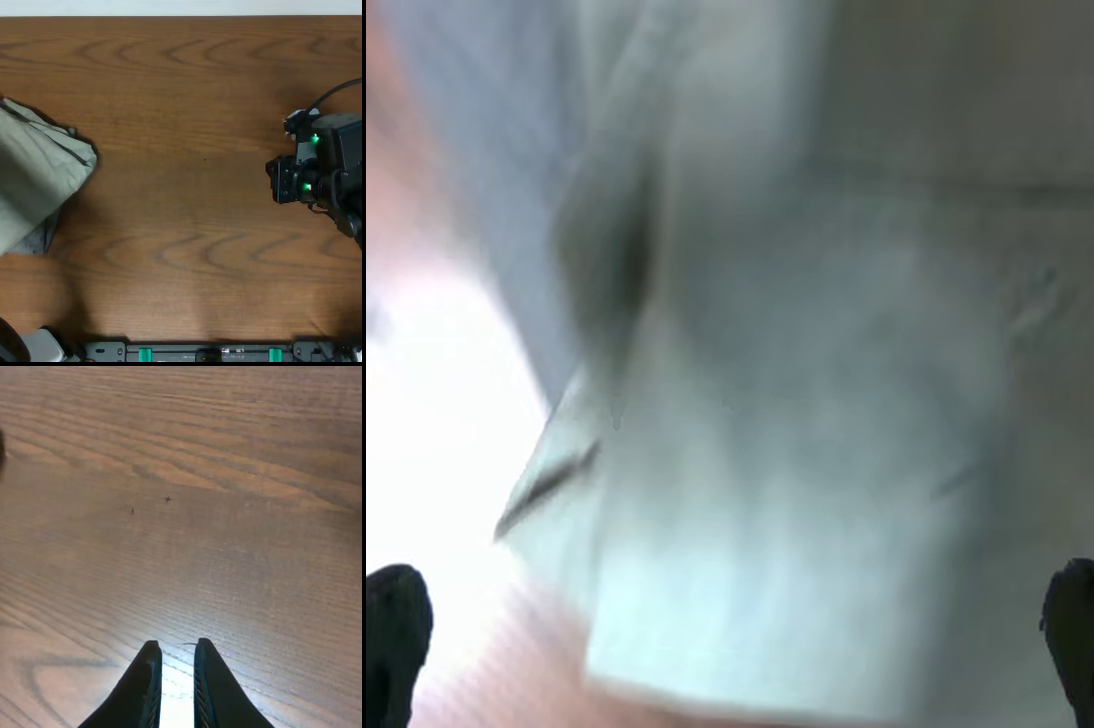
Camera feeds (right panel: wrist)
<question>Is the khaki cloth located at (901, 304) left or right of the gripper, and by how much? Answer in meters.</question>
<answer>0.037 meters right.</answer>
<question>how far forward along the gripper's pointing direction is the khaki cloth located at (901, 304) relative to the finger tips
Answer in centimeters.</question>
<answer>Approximately 7.1 centimeters.</answer>
